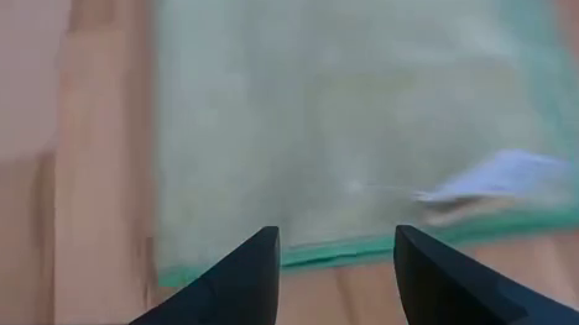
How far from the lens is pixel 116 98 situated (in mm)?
215

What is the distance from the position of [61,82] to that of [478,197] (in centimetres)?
22.0

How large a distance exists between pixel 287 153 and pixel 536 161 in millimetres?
113

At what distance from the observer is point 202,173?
0.637 ft

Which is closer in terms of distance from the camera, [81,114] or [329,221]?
[329,221]

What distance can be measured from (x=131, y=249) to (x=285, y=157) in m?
0.082

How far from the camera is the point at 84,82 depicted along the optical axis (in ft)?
0.724

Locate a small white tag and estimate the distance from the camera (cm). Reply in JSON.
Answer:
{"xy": [495, 179], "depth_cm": 17.7}

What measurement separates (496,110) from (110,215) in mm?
189

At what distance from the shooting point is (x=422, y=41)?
0.676 feet

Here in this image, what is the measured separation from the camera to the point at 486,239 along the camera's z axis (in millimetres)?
169

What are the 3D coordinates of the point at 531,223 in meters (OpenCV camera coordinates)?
(0.104, 0.026, 0.169)

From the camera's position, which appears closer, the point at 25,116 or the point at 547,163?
the point at 547,163

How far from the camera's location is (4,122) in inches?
8.57

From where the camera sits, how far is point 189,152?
199 millimetres

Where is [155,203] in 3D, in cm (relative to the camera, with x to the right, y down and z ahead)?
(-6.3, 1.9, 19.2)

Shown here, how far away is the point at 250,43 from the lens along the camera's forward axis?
0.712ft
